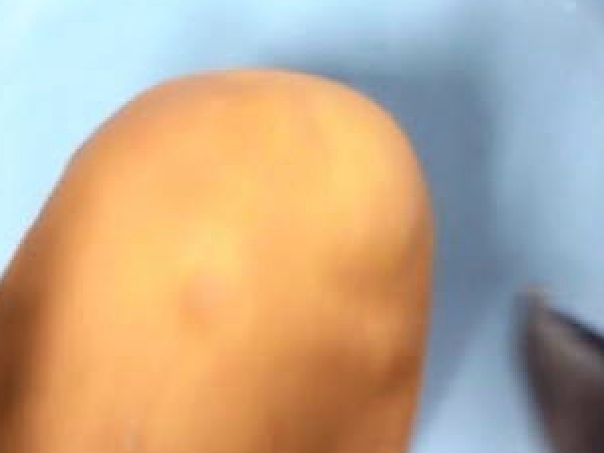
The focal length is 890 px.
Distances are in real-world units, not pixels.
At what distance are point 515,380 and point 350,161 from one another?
0.130 feet

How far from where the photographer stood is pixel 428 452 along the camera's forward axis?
0.513 ft

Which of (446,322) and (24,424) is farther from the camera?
(446,322)

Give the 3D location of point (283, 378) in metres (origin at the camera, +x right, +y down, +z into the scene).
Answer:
(-0.002, 0.016, 0.100)

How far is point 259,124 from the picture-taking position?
108 millimetres

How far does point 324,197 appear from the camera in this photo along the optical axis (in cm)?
10.4

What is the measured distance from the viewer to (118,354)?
0.098 meters

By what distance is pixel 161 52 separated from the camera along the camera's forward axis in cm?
16.2

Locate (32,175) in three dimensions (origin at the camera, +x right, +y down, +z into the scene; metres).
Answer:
(-0.049, -0.009, 0.161)

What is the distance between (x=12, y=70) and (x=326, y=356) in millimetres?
93

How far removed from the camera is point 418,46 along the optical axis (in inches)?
6.34

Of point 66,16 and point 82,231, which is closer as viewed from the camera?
point 82,231

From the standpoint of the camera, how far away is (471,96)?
16.0 cm

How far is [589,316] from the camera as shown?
0.517 feet

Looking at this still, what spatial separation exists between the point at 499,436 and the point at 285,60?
0.074m

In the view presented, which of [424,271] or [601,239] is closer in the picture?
[424,271]

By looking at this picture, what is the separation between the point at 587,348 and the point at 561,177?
1.94 inches

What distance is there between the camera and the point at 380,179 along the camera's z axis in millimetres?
107

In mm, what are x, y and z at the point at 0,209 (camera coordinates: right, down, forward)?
(-55, -3, 161)

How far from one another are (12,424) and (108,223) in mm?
25
